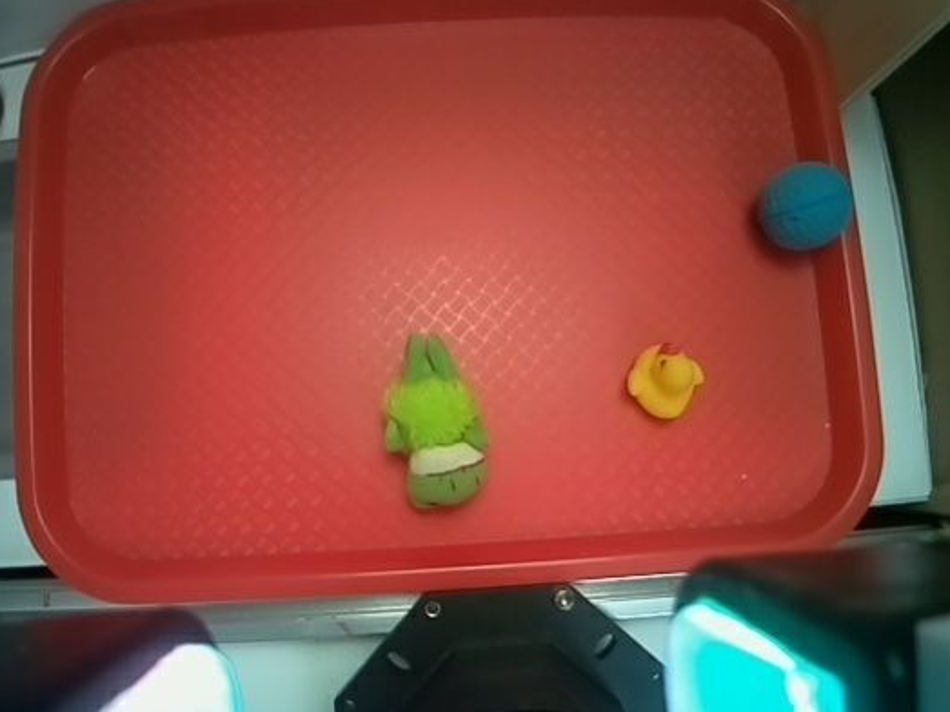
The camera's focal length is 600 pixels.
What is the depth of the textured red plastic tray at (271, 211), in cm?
28.4
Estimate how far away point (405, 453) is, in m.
0.280
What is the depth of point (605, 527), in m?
0.282
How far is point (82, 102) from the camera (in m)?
0.286
